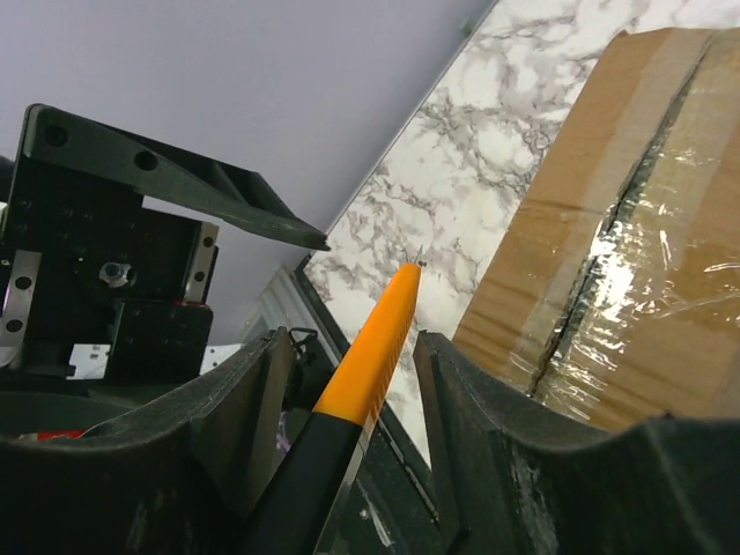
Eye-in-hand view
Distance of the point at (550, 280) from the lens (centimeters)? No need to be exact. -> 27 centimeters
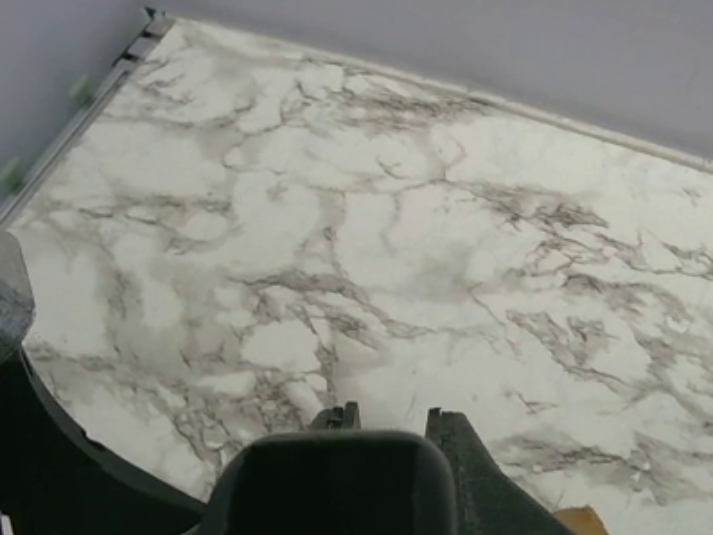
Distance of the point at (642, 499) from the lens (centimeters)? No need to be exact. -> 40 centimeters
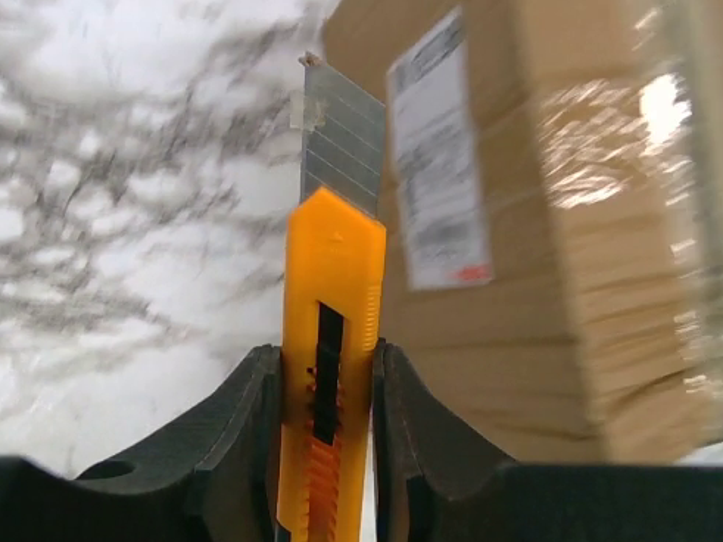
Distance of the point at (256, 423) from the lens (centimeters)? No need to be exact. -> 10 centimeters
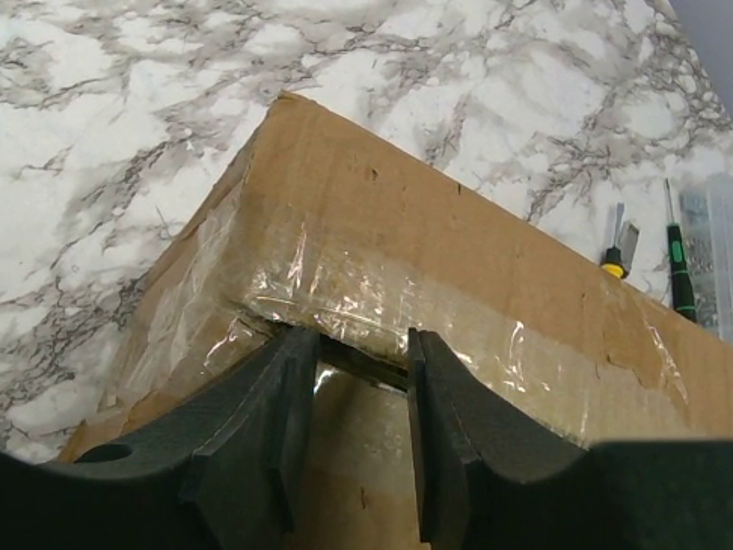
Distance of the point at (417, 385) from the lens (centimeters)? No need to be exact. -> 13 centimeters
